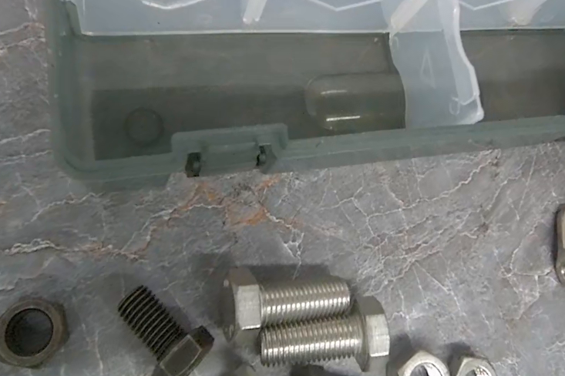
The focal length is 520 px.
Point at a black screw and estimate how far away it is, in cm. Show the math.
Position in the image: (179, 349)
Opposite edges: (122, 299), (192, 370)
Span in the image = √((192 − 122)² + (370 − 299)²) = 100 px
Physical span ≈ 3.5 cm
Depth = focal length × physical span ÷ span in the image = 520 × 3.5 ÷ 100 = 18.2 cm
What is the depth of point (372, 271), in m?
0.228
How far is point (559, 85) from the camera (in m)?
0.288
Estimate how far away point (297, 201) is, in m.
0.225
